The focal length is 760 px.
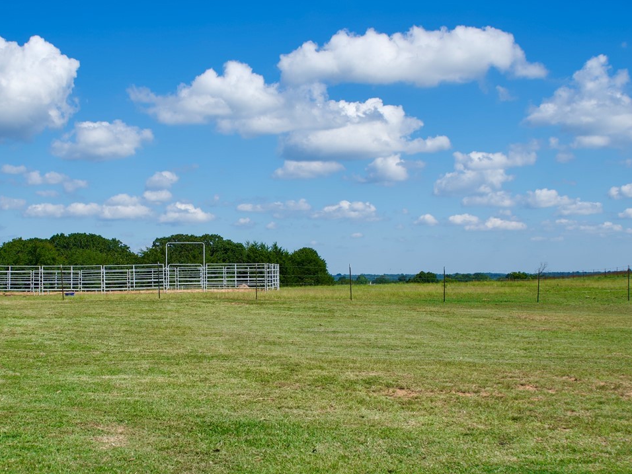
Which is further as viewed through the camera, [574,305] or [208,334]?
[574,305]

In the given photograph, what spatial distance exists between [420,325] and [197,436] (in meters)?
15.7

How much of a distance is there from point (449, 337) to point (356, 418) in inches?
422

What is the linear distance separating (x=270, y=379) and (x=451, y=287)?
138 feet

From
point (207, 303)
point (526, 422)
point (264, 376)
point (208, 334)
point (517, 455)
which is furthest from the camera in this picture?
point (207, 303)

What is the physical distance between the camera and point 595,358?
47.3ft

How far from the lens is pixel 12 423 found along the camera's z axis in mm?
7294

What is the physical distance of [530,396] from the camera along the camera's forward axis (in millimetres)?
9818

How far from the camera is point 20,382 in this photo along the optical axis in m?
9.80

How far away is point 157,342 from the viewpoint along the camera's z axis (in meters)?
16.0

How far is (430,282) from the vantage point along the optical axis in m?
64.4

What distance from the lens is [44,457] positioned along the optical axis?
6.13 m

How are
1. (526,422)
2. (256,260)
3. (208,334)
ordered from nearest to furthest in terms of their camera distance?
(526,422)
(208,334)
(256,260)

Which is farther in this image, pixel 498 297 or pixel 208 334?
pixel 498 297

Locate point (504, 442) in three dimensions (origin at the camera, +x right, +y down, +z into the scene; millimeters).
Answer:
(1801, 1987, 7266)

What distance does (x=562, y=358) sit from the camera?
47.2ft

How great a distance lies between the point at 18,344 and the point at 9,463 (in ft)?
30.8

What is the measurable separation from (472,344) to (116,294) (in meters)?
28.3

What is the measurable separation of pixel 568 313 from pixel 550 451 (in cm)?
2316

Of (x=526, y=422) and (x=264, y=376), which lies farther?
(x=264, y=376)

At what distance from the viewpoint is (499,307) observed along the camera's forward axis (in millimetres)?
32325

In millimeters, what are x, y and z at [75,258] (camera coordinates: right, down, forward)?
(-24897, 2246, 77172)

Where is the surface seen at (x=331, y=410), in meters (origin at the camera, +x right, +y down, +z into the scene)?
(0.17, 2.02, 8.69)
